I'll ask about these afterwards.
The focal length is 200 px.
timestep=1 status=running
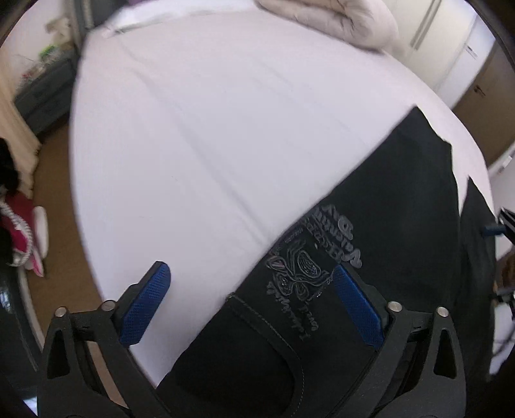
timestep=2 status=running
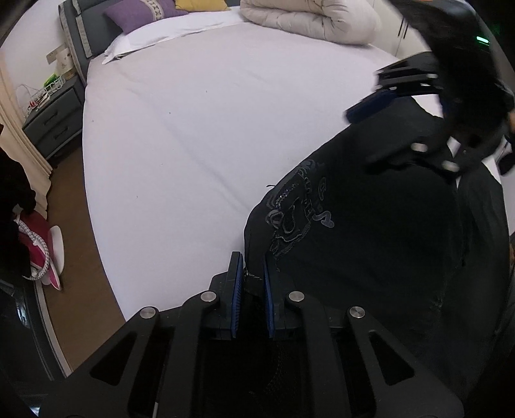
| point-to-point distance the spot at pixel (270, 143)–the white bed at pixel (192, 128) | 10.9 centimeters |
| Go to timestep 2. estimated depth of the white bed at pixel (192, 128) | 25.1 centimeters |
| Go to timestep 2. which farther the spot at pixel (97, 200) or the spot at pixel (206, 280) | the spot at pixel (97, 200) |
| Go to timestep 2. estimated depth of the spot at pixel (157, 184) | 20.4 centimeters |
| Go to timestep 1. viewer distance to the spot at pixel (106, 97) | 22.8 centimeters |
